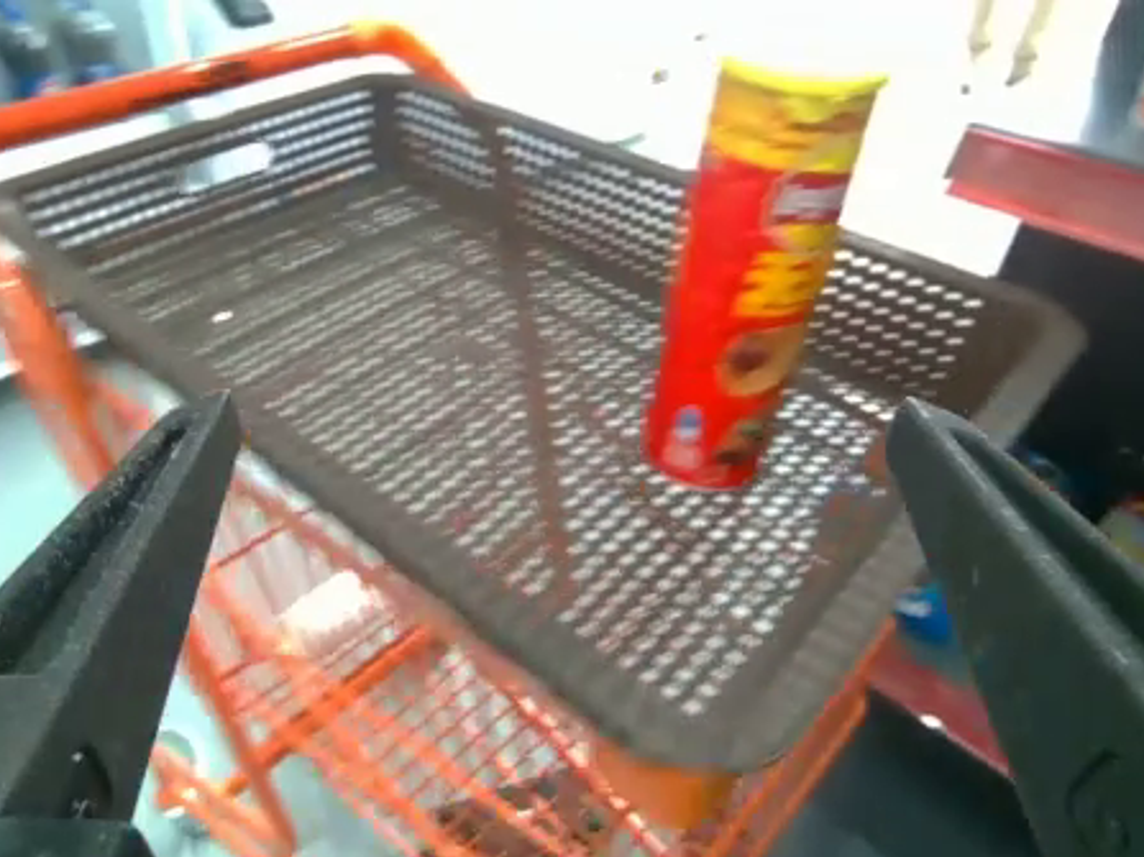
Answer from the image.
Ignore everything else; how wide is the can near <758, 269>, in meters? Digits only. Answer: 0.060
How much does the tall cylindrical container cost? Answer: I can't tell its price from this photo.
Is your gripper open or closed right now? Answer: The gripper is open, with its two dark fingers spread apart.
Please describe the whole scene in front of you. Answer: An orange shopping cart holds a dark, perforated plastic basket with a tall red and yellow cylindrical container standing in it. Dark shelving with red edges is on the right, and the background is bright and washed out. Two dark gripper fingers reach in from the left and right sides.
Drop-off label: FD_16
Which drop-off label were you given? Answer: The drop-off label is FD_16.
